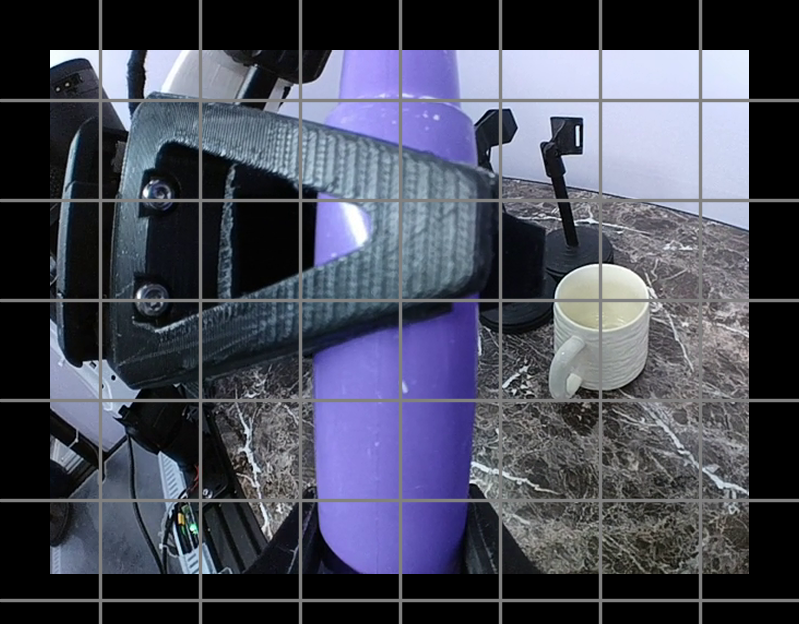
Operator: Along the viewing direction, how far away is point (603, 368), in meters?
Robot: 0.298 m
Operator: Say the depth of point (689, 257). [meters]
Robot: 0.376 m
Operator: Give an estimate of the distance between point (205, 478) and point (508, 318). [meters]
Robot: 0.441 m
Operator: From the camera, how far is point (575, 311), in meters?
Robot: 0.338 m
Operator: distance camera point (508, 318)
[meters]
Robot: 0.423 m
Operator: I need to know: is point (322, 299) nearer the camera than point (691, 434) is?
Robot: yes
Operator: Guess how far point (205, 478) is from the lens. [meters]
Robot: 0.427 m
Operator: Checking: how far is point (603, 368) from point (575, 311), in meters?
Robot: 0.065 m
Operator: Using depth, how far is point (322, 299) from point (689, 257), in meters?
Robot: 0.515 m
